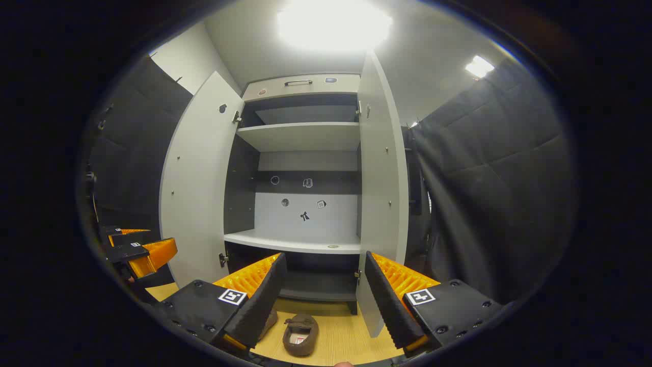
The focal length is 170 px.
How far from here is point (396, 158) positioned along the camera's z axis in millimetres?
197

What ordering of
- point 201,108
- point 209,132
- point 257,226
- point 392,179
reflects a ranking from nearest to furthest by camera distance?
point 392,179
point 201,108
point 209,132
point 257,226

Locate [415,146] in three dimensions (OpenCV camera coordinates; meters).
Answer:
(0.818, -0.431, 1.298)

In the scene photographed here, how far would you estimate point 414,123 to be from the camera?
1.318 m

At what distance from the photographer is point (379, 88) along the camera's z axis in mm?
242

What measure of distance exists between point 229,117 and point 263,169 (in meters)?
0.359

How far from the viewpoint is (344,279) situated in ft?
1.756

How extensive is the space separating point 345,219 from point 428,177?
878mm

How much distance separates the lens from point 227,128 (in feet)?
1.554

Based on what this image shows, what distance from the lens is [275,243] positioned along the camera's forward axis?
0.471 m

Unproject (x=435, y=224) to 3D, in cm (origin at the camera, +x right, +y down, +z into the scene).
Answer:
(81.2, 30.8, 99.2)

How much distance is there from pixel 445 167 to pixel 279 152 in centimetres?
108.2

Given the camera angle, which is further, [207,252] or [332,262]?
[332,262]

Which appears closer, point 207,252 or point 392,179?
point 392,179

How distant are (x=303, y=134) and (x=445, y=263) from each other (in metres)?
1.235

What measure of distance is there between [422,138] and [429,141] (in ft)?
0.383

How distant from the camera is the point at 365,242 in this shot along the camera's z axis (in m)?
0.361

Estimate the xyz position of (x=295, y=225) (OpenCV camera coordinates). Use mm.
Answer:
(-148, 196, 725)

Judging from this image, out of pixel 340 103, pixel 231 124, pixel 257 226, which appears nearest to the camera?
pixel 231 124

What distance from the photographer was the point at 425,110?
1.165 meters

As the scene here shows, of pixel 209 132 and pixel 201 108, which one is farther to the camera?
pixel 209 132

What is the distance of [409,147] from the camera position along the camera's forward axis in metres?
1.337

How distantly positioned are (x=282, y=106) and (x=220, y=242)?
2.165ft
